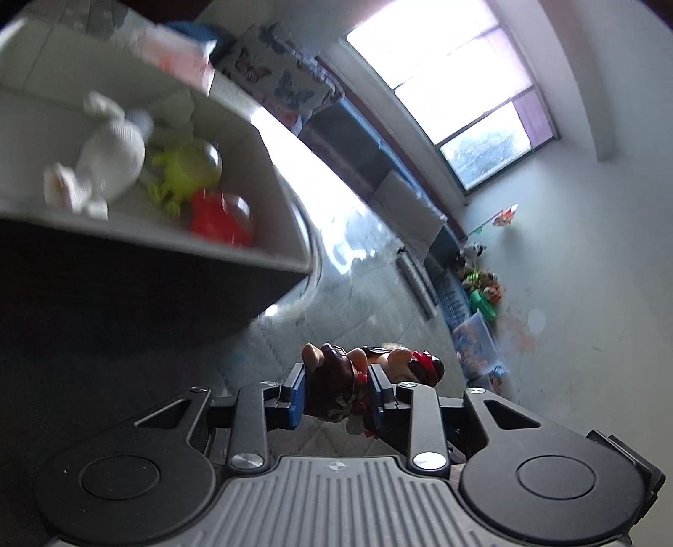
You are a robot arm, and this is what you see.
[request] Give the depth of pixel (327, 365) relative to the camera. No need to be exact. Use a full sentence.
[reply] The depth of pixel (327, 365) is 15 cm.
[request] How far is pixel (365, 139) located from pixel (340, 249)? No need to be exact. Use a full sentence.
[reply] The straight-line distance between pixel (365, 139) and pixel (340, 249) is 163 cm.
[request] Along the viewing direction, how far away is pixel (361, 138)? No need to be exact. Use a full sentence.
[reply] The camera's distance to pixel (361, 138) comes out to 179 cm.
